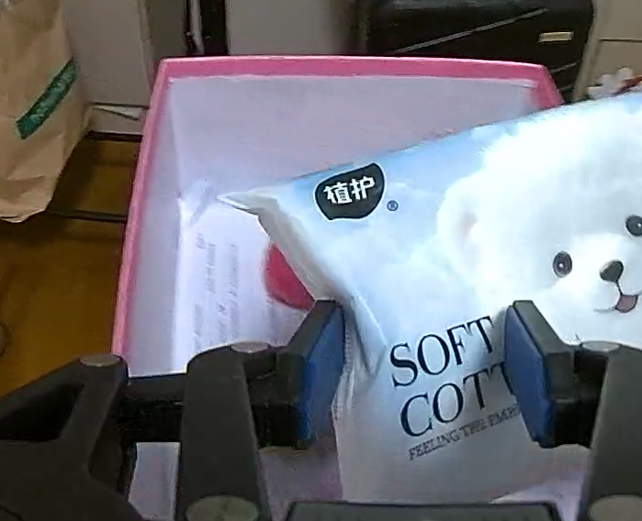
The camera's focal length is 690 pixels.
Of the spot at pixel <595, 291> and the spot at pixel <97, 37>, which sits deeper in the scene? Answer in a sentence.
=> The spot at pixel <97, 37> is the farther one.
Please report the distance between the lens and the spot at pixel <505, 177>. Tell me briefly.
=> Roughly 6.9 inches from the viewpoint.
Which object, the spot at pixel <99, 176> or the spot at pixel <617, 394>, has more distance to the camera? Answer in a sentence.
=> The spot at pixel <99, 176> is further.
Find the distance between the spot at pixel <617, 394> and the spot at pixel <505, 177>. Answer in a sentence.
=> It's about 3.9 inches.
